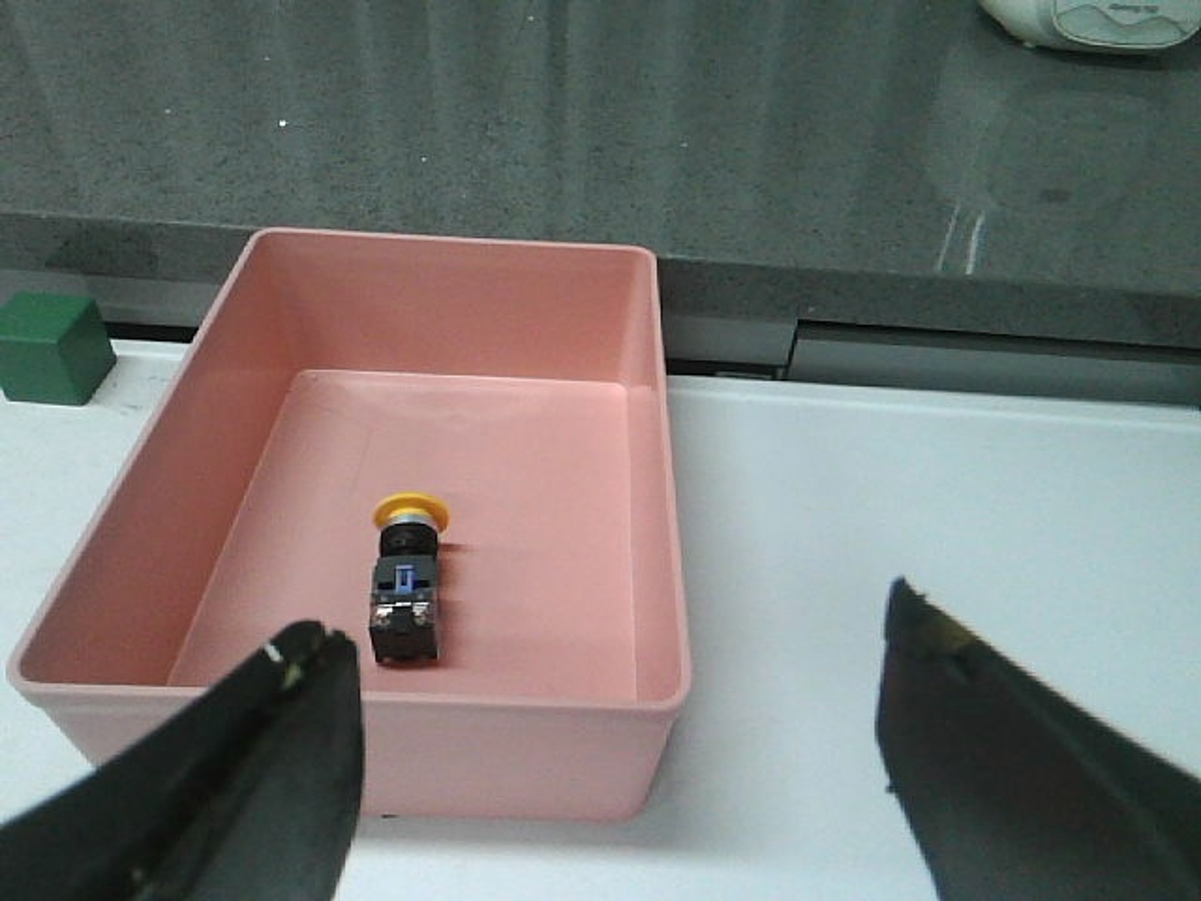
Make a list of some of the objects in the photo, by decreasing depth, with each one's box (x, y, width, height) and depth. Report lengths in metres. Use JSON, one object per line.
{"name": "pink plastic bin", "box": [9, 229, 682, 589], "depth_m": 0.606}
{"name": "green block", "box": [0, 293, 116, 112], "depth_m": 0.550}

